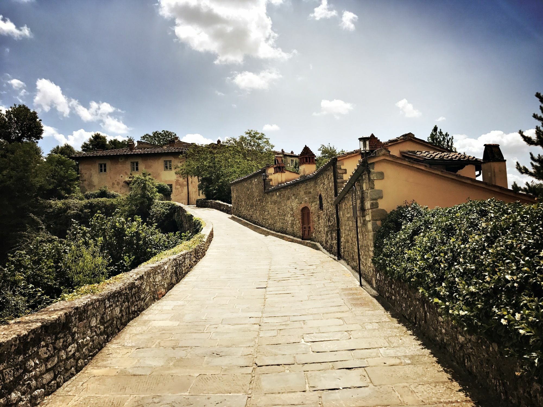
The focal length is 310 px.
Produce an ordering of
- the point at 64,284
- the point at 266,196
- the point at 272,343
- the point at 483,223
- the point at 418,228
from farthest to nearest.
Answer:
the point at 266,196 > the point at 64,284 > the point at 418,228 > the point at 272,343 > the point at 483,223

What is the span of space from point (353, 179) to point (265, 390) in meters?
5.94

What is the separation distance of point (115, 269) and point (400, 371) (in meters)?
10.3

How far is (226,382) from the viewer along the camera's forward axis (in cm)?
326

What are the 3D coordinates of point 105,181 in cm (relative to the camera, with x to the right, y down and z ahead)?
(-2076, -277, 3847)

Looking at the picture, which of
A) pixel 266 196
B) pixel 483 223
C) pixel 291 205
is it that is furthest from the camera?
pixel 266 196

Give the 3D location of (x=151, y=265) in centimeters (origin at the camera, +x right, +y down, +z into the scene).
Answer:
(-260, 135, 669)

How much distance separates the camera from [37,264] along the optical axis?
9234 millimetres

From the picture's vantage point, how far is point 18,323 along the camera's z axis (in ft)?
10.3

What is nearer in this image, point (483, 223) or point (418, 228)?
point (483, 223)

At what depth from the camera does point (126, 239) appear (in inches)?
471

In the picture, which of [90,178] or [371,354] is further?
[90,178]

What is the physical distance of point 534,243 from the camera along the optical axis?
2641 mm

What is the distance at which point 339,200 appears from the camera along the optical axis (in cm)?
1048

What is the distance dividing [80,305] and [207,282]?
14.2 ft

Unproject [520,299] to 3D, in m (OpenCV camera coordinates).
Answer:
(1.94, 0.75, 2.40)

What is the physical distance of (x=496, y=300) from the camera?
2.65 m

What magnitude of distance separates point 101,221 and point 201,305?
8.01 meters

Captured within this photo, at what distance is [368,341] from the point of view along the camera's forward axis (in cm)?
416

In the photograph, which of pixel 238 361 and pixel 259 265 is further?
pixel 259 265

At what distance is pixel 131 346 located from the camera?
4.29m

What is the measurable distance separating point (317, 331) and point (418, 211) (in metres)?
3.08

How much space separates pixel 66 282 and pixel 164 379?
7608mm
